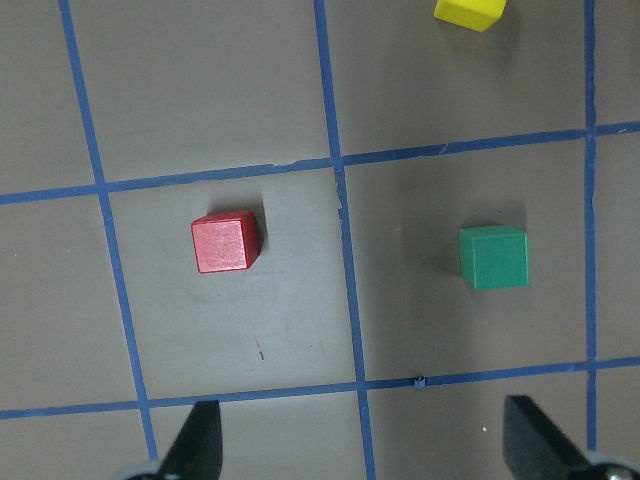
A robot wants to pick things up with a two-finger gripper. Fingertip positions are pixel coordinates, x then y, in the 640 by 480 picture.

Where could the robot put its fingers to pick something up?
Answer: [[453, 283], [526, 225]]

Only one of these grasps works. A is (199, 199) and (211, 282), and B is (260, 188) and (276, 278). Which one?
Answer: A

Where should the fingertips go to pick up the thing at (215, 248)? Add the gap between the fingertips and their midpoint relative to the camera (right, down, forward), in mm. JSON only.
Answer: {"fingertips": [[191, 243], [264, 237]], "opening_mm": 71, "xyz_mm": [-92, -2, 448]}

